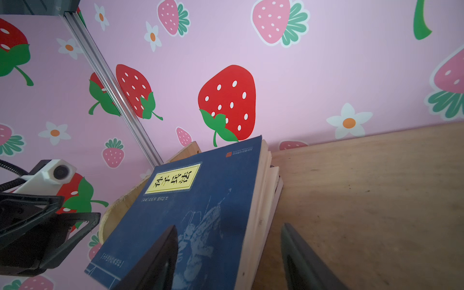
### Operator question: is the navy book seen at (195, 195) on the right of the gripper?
No.

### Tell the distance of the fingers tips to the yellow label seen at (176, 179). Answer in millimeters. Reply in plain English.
Straight-line range from the fingertips to the yellow label seen at (176, 179): 114 millimeters.

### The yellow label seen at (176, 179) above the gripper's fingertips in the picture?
Yes.

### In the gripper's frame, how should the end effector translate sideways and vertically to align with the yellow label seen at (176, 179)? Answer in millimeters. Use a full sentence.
Aligning the claw with the yellow label seen at (176, 179) in gripper coordinates takes 60 millimeters to the left and 35 millimeters down.

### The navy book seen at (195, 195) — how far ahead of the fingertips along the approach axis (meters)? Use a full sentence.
In the gripper's forward direction, the gap from the tips to the navy book seen at (195, 195) measures 0.051 meters.

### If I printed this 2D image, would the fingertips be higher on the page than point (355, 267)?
Yes.

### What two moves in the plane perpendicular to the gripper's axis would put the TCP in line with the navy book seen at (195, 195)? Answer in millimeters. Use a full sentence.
The sideways and vertical offset from the gripper's axis to the navy book seen at (195, 195) is 29 millimeters to the left and 21 millimeters down.

